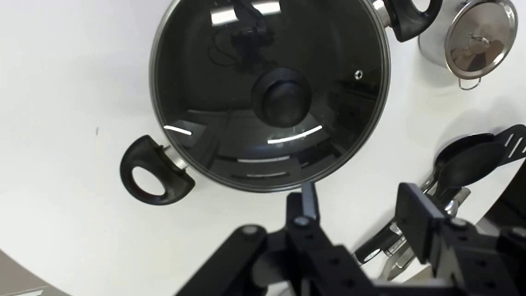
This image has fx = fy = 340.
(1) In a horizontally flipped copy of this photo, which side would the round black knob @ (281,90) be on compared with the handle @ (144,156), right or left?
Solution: left
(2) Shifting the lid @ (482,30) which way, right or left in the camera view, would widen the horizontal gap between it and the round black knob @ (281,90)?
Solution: right
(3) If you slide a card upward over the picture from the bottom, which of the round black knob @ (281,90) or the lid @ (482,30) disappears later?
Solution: the lid
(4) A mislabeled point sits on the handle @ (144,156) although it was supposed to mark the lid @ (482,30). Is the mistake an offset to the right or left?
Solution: left
